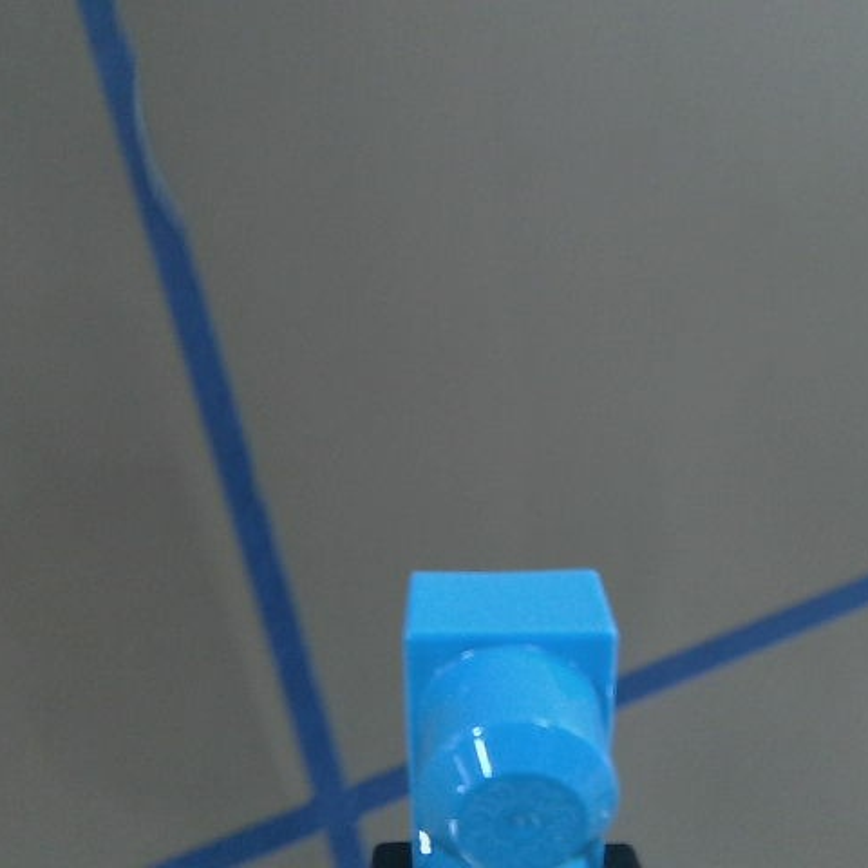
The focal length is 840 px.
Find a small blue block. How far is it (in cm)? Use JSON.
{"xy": [510, 651], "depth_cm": 13.8}
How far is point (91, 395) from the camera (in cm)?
22.6
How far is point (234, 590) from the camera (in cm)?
23.9
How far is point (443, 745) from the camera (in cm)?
12.8
